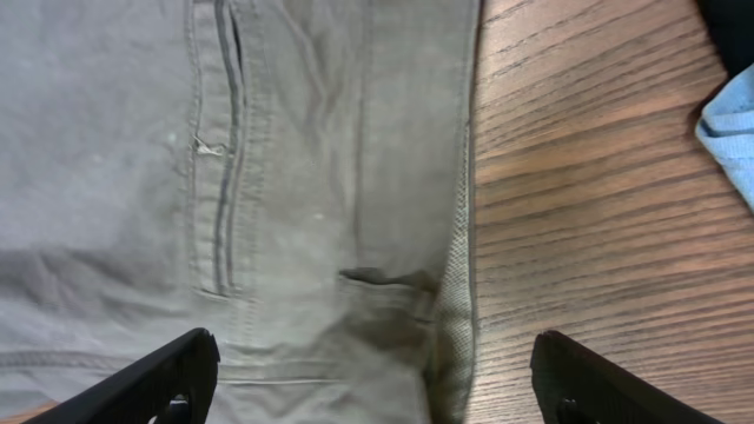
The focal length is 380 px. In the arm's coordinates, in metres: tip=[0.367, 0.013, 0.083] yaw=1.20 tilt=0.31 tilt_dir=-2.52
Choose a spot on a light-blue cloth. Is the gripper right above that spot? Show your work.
Light-blue cloth: pixel (726, 123)
Going straight down, the gripper lands at: (424, 237)
Gap right in the picture ≈ 0.100 m
Gap up in the picture ≈ 0.055 m
Picture right, in the arm's axes = (cos(yaw), sin(yaw)) = (cos(1.20), sin(1.20)) = (0.362, 0.932)
Picture up, in the arm's axes = (-sin(yaw), cos(yaw)) = (-0.932, 0.362)
Move = gap right × picture right + gap up × picture up = 0.100 × (0.362, 0.932) + 0.055 × (-0.932, 0.362) = (-0.015, 0.113) m
Goal = tip + move = (0.367, 0.013) + (-0.015, 0.113) = (0.352, 0.126) m
Distance to move = √((-0.015)² + 0.113²) = 0.114 m
Lined up (within 0.02 m)? 0.114 ≥ 0.02, so no
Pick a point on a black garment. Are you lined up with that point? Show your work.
Black garment: pixel (736, 31)
Going straight down, the gripper lands at: (424, 237)
Gap right in the picture ≈ 0.098 m
Gap up in the picture ≈ 0.083 m
Picture right, in the arm's axes = (cos(yaw), sin(yaw)) = (cos(1.20), sin(1.20)) = (0.362, 0.932)
Picture up, in the arm's axes = (-sin(yaw), cos(yaw)) = (-0.932, 0.362)
Move = gap right × picture right + gap up × picture up = 0.098 × (0.362, 0.932) + 0.083 × (-0.932, 0.362) = (-0.042, 0.121) m
Goal = tip + move = (0.367, 0.013) + (-0.042, 0.121) = (0.325, 0.134) m
Distance to move = √((-0.042)² + 0.121²) = 0.128 m
Lined up (within 0.02 m)? 0.128 ≥ 0.02, so no
